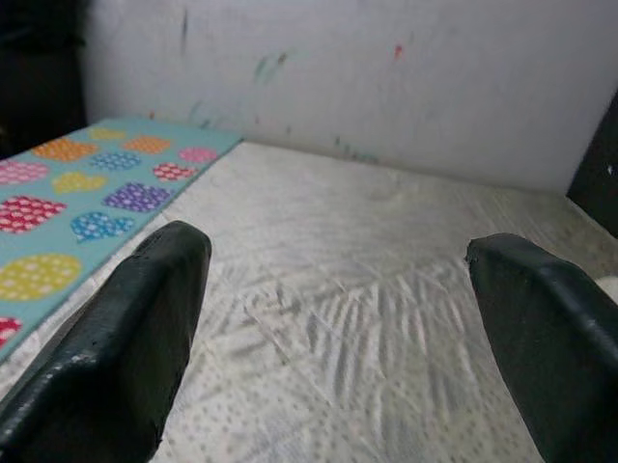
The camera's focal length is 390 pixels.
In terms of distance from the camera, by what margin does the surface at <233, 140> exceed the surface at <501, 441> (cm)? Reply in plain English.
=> Close to 88.4 centimetres.
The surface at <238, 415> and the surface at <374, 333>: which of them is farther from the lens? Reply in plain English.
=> The surface at <374, 333> is the more distant one.
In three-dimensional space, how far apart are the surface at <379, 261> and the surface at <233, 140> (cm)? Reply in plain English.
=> Best guess: 78.4 centimetres.
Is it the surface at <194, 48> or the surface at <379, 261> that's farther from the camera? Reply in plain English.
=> The surface at <194, 48> is farther.
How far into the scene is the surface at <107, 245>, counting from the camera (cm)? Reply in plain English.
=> It's roughly 76.2 centimetres from the lens.
